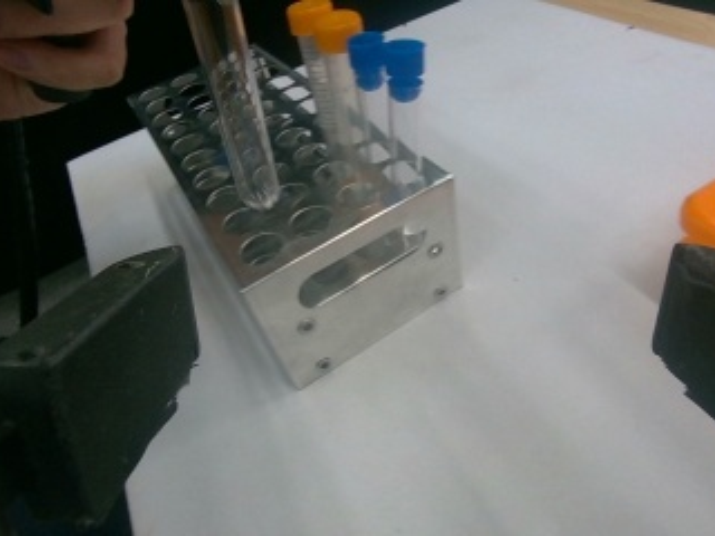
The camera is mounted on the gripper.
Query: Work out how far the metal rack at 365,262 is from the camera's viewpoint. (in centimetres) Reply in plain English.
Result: About 22.1 centimeters.
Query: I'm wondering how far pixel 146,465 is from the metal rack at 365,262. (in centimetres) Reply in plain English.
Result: 13.7 centimeters
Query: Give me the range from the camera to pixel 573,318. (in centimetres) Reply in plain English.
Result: 23.0 centimeters from the camera.
